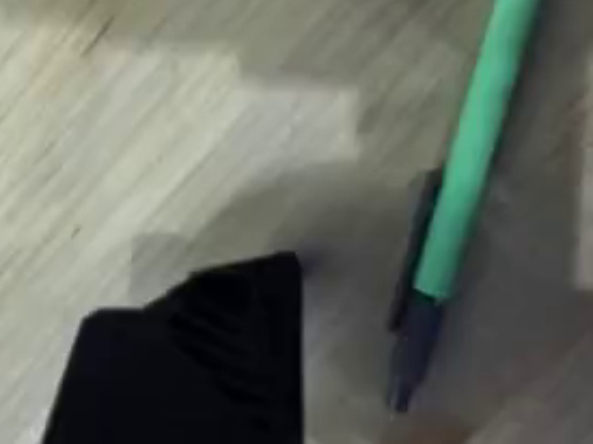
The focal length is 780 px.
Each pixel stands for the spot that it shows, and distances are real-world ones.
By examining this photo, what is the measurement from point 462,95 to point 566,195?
0.125 ft

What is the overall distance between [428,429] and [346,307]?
4.2 cm

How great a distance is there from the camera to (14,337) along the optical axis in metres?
0.213

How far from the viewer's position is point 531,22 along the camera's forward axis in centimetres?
19.7

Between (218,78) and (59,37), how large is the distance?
42 millimetres

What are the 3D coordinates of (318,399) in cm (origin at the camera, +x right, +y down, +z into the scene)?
(0.6, 4.9, 21.4)

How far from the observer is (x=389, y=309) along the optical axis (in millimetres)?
210

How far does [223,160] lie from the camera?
0.672ft

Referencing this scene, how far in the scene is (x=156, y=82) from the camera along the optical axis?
202mm

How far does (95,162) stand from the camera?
0.205 metres

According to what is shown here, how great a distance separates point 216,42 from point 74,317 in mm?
83

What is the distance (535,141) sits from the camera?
0.668ft

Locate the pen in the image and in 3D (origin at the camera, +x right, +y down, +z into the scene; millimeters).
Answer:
[488,104], at (48, -29, 196)

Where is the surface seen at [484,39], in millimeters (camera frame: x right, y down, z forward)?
(47, -46, 198)

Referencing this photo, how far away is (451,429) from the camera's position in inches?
8.50
